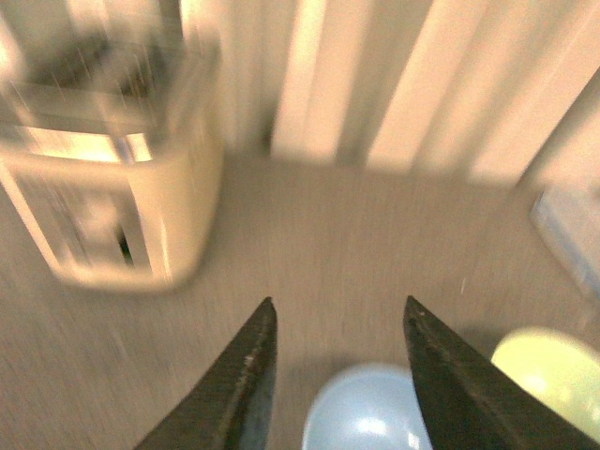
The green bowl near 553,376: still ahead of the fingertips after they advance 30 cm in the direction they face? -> no
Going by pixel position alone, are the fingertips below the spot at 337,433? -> no
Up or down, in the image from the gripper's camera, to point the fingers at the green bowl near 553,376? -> down
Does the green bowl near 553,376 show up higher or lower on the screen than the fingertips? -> lower
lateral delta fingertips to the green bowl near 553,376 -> right 23.6 cm
